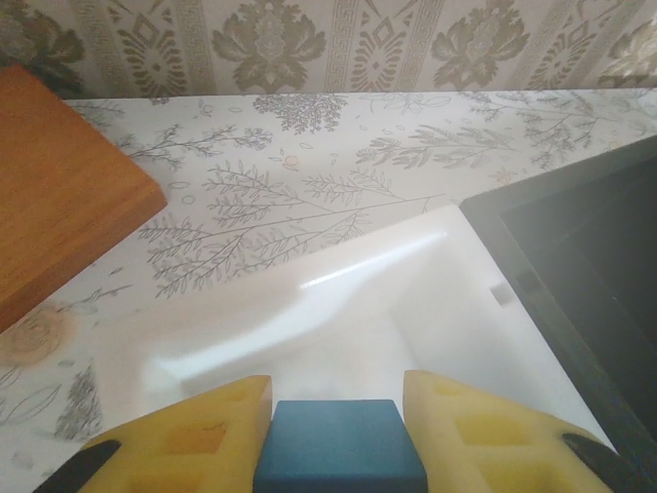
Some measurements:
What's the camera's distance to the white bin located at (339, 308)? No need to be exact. 16 centimetres.
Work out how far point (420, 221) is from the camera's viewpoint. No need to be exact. 13 centimetres.
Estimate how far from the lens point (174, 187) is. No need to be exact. 22 centimetres.
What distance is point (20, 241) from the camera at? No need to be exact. 18 centimetres.
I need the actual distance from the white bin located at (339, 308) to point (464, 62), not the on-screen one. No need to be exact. 22 centimetres.
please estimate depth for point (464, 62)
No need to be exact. 28 centimetres.
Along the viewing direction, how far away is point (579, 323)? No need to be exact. 21 centimetres.
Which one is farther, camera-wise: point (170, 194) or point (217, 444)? Point (170, 194).
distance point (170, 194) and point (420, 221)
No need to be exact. 14 centimetres.
